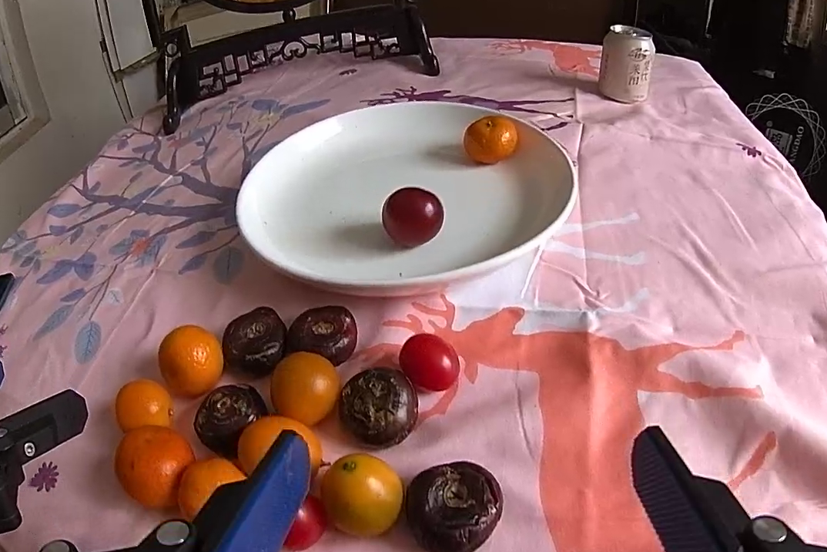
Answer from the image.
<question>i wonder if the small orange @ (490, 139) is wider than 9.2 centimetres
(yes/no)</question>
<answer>No</answer>
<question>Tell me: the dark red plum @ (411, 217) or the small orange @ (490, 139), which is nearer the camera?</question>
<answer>The dark red plum</answer>
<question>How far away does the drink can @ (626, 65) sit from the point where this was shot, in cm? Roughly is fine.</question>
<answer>48 centimetres</answer>
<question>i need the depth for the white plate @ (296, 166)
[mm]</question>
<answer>375 millimetres</answer>
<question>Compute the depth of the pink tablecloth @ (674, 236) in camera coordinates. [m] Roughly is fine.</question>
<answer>0.33 metres</answer>
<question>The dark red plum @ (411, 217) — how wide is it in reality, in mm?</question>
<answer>41 millimetres</answer>
